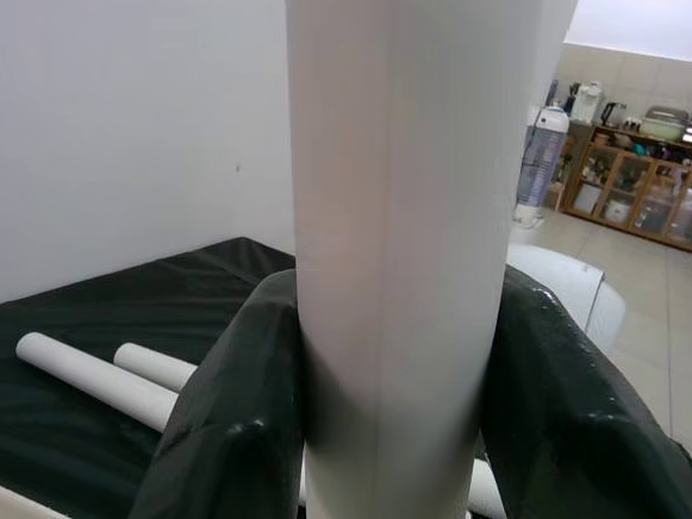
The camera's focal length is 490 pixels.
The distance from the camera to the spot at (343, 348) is 6.6 centimeters.
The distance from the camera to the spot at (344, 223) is 6.1 centimeters.
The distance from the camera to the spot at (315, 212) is 6.3 centimeters.
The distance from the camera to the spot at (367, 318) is 6.3 centimeters.
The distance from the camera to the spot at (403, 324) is 6.2 centimeters.
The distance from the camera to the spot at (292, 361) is 6.6 centimeters.
